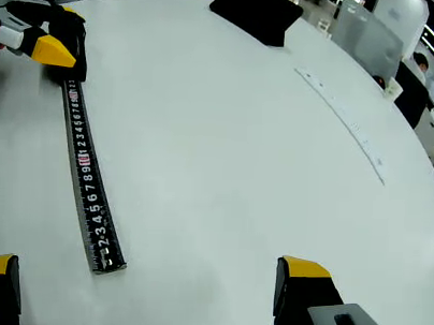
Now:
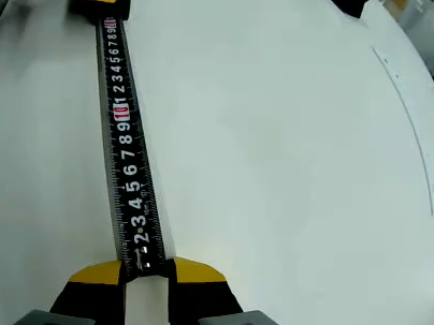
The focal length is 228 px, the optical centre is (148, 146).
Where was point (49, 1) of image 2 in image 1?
[28, 65]
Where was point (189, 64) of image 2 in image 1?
[131, 106]
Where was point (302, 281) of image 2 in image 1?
[246, 249]
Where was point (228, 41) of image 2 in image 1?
[160, 86]
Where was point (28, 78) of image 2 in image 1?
[17, 122]
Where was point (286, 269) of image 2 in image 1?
[226, 239]
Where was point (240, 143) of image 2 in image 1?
[170, 152]
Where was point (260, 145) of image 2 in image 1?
[186, 152]
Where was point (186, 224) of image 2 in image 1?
[136, 209]
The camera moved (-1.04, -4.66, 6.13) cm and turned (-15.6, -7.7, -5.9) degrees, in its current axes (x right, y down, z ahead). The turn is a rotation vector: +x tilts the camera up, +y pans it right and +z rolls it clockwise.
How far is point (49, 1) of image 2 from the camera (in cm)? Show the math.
Match in image 1: (28, 65)
Lens distortion: too large to triangulate
Depth by eye ≈ 20.7 cm
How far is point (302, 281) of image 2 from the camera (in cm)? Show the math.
Match in image 1: (246, 249)
Lens distortion: too large to triangulate
Depth by eye ≈ 11.4 cm
